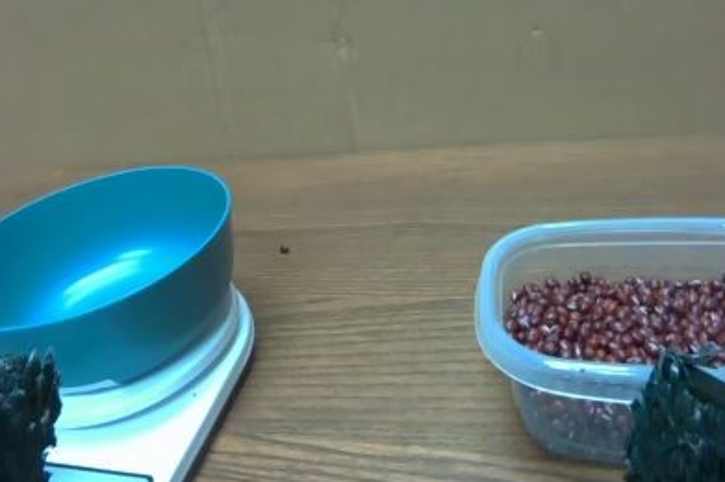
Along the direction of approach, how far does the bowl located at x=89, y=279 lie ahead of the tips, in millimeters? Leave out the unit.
266
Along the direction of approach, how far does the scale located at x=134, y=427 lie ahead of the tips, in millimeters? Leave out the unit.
155
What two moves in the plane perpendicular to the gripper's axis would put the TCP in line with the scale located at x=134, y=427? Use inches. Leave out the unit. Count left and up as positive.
(+4.6, -7.2)
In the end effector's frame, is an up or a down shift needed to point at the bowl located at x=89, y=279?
down
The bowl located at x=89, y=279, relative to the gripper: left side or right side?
left
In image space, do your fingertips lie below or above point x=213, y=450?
above
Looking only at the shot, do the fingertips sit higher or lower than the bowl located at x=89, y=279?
lower
